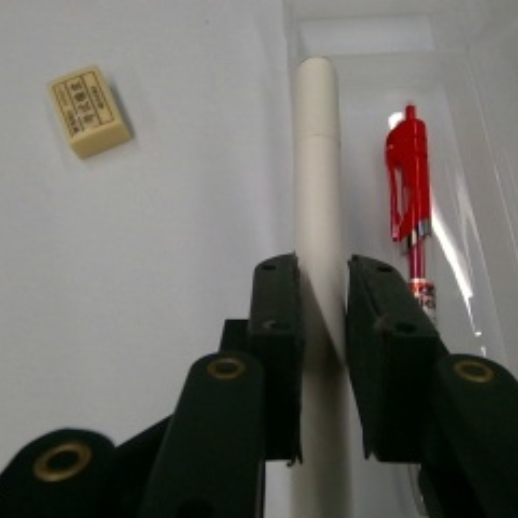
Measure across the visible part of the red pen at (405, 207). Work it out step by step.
Real span ~ 1.5 cm
Edges: (388, 209), (429, 206)
Apparent span = sqrt((429 - 388)**2 + (209 - 206)**2) = 41 px
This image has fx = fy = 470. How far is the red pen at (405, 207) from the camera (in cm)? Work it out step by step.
Distance from the camera = focal length * real span / apparent span = 470 * 1.5 / 41 = 17.2 cm
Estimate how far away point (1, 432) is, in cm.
15.8
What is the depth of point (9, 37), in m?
0.22
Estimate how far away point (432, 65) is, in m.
0.21
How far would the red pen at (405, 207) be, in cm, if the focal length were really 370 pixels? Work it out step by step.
Distance from the camera = focal length * real span / apparent span = 370 * 1.5 / 41 = 13.5 cm
